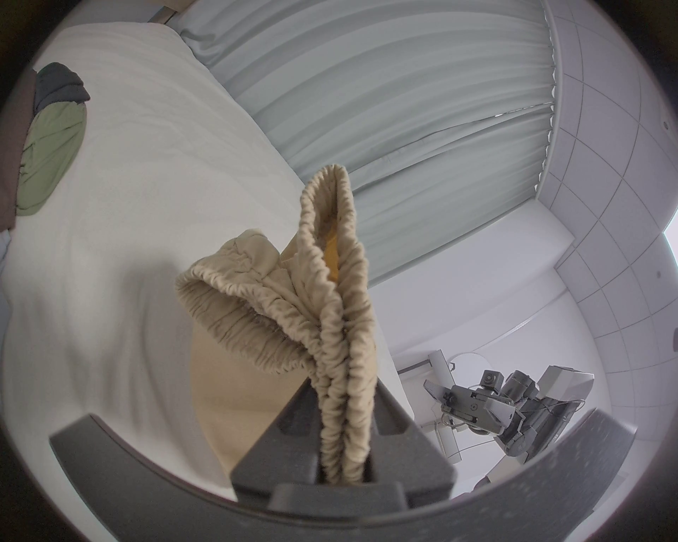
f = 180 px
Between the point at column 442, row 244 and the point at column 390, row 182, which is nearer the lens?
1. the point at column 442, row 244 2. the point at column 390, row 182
2

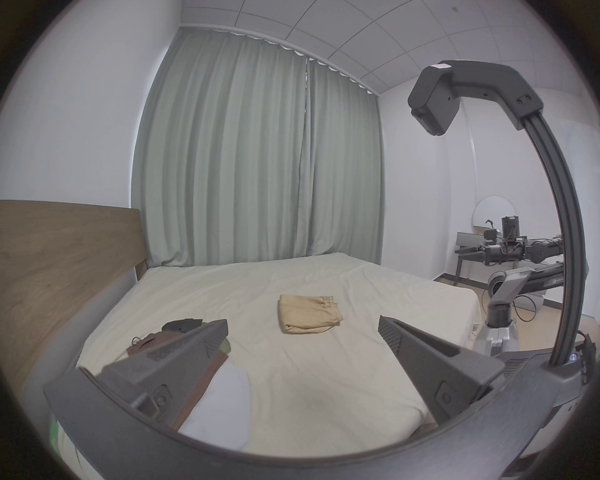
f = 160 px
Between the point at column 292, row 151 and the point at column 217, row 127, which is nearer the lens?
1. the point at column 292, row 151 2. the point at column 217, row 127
2

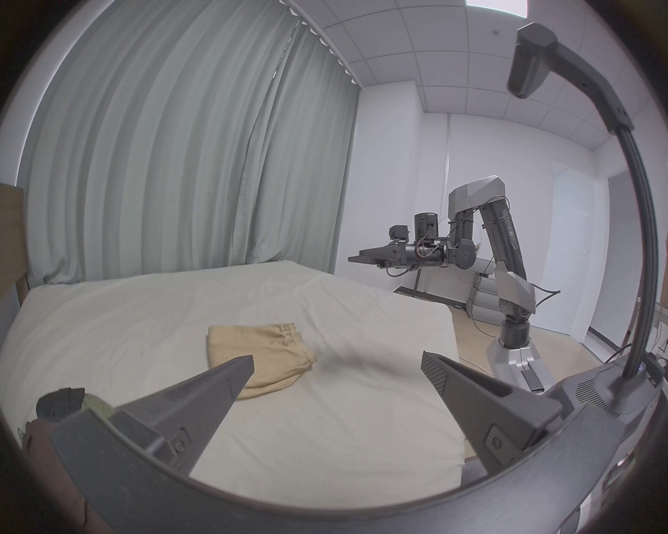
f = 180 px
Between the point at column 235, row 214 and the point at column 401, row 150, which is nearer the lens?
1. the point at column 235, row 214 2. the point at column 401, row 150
1

